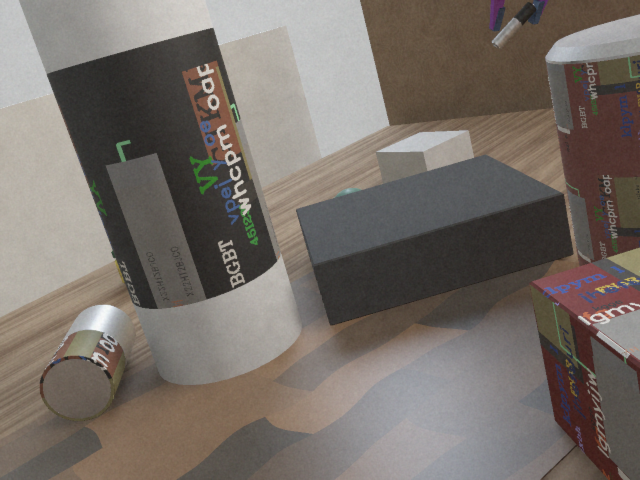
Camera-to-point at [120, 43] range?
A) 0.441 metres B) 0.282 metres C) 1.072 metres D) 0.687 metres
B)
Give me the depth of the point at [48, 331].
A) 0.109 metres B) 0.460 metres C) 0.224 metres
B)
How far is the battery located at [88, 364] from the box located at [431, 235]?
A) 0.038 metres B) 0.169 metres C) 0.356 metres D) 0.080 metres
B)
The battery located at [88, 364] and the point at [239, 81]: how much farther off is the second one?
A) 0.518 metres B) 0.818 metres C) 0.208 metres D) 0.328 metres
A)
